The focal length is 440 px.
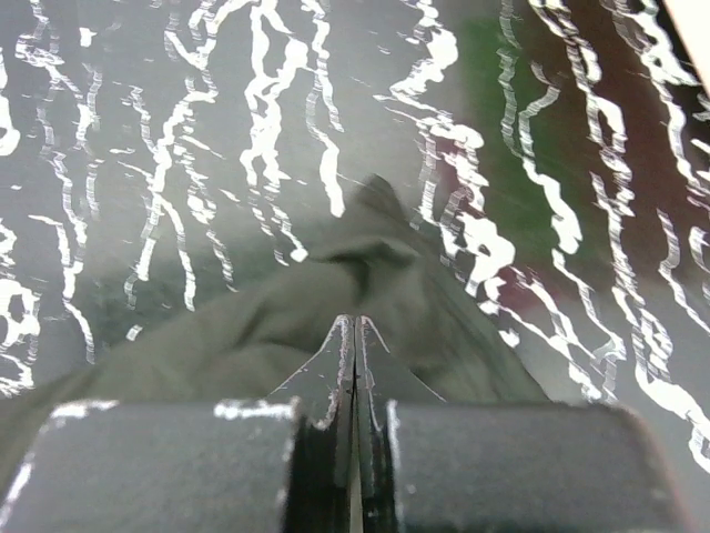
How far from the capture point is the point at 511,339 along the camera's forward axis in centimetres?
26.8

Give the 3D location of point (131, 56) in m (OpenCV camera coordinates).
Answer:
(-0.169, -0.160, 0.319)

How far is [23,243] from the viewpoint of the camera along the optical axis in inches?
11.40

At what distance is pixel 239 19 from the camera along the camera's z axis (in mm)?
323

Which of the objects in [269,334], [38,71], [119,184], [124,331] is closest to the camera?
[269,334]

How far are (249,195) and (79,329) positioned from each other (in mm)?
138

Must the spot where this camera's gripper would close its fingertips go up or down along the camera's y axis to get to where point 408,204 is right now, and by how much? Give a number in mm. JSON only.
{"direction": "up", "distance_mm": 63}

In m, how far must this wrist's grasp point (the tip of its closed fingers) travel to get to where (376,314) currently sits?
0.105

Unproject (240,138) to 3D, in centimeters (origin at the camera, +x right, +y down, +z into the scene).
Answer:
(-8.3, -9.3, 30.2)

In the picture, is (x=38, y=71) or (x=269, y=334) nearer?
(x=269, y=334)

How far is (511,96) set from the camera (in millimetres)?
304

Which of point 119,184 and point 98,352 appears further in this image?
point 119,184

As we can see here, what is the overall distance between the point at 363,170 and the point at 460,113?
8.0cm

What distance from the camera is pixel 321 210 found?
0.948ft

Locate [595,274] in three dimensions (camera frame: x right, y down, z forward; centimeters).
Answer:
(15.0, 0.2, 27.5)

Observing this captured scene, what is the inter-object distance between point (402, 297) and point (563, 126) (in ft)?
0.554

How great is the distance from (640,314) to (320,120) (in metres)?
0.245

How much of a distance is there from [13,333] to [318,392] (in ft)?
0.946

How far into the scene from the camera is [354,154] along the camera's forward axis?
11.70 inches

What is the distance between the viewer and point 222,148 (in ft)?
0.987

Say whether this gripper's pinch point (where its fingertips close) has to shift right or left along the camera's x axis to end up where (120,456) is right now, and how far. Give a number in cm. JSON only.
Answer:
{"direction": "left", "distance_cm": 1.6}

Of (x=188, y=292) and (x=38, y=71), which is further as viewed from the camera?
(x=38, y=71)

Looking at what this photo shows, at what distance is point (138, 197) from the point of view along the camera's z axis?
29.5 cm

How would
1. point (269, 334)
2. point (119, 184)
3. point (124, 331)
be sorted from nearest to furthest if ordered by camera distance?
1. point (269, 334)
2. point (124, 331)
3. point (119, 184)

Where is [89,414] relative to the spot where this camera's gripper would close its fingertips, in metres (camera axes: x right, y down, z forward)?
(-0.020, -0.008, -0.115)

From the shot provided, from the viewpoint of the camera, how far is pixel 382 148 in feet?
0.976

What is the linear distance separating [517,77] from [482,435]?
12.97 inches
